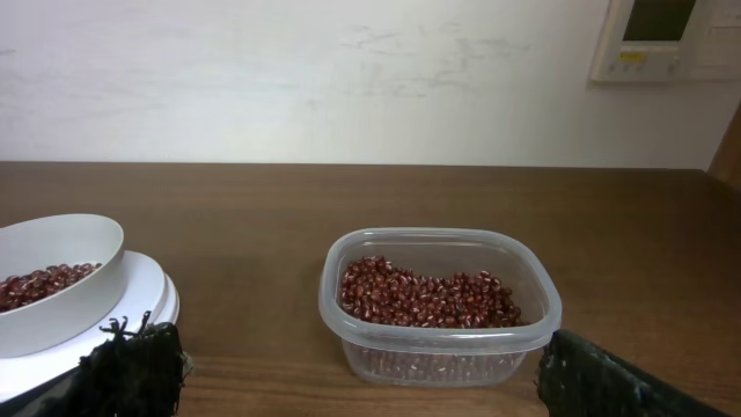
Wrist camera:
<question>quick check: the round white bowl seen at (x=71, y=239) left or right of the tool tip
[A] right
[B] left</question>
<answer>[B]</answer>
<question>With 20 inches more along my pointing direction, would I still be short of the round white bowl?
[A] Yes
[B] No</question>
<answer>[B]</answer>
